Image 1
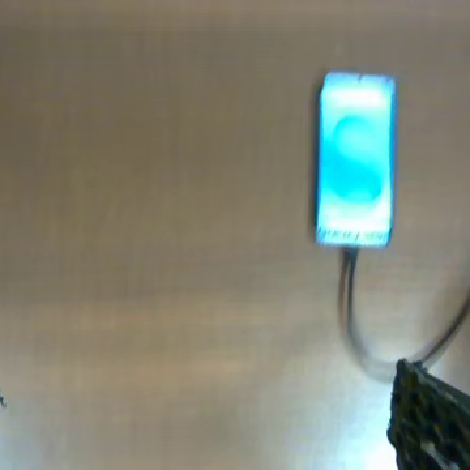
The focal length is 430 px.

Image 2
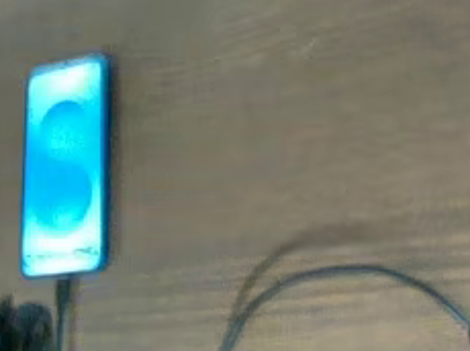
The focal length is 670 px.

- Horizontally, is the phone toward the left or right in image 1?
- Right.
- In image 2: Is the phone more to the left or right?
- Left.
